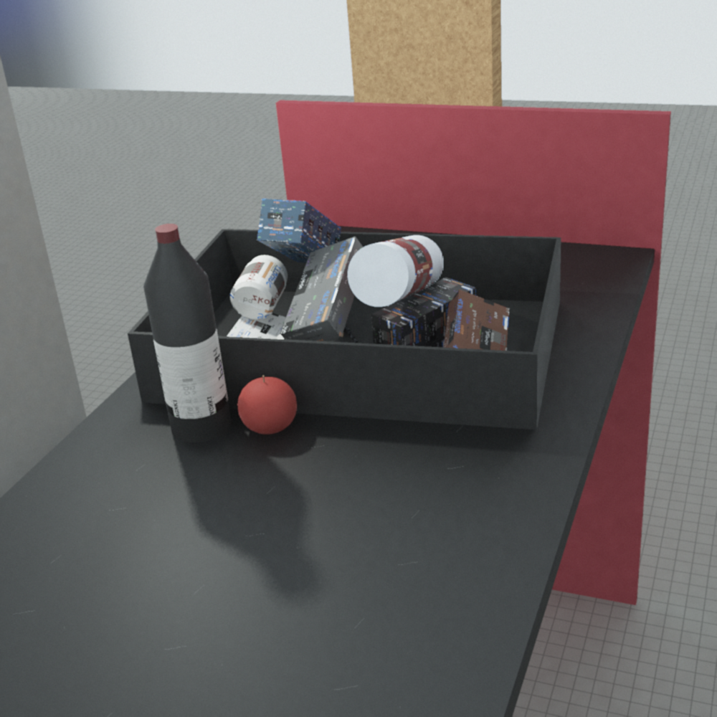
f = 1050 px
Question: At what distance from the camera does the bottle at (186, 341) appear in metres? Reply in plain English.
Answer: The picture puts the bottle at (186, 341) at a depth of 1.42 m.

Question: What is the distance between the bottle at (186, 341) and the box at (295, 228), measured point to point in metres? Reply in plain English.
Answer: The bottle at (186, 341) and the box at (295, 228) sit about 0.29 m from each other.

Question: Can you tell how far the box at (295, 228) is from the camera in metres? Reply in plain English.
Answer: The box at (295, 228) has a depth from the camera of 1.61 m.

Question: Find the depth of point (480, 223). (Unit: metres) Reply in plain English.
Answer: The camera sees point (480, 223) at a depth of 2.06 m.

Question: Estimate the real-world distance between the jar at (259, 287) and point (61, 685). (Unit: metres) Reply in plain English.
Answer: Between the jar at (259, 287) and point (61, 685), the distance is 0.72 m.

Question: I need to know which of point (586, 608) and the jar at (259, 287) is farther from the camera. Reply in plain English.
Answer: Between point (586, 608) and the jar at (259, 287), the greater distance from the camera belongs to point (586, 608).

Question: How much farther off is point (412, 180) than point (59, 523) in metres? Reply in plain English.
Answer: Seen from the camera, point (412, 180) lies further off than point (59, 523) by about 0.71 m.

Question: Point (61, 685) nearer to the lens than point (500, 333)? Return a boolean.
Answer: True

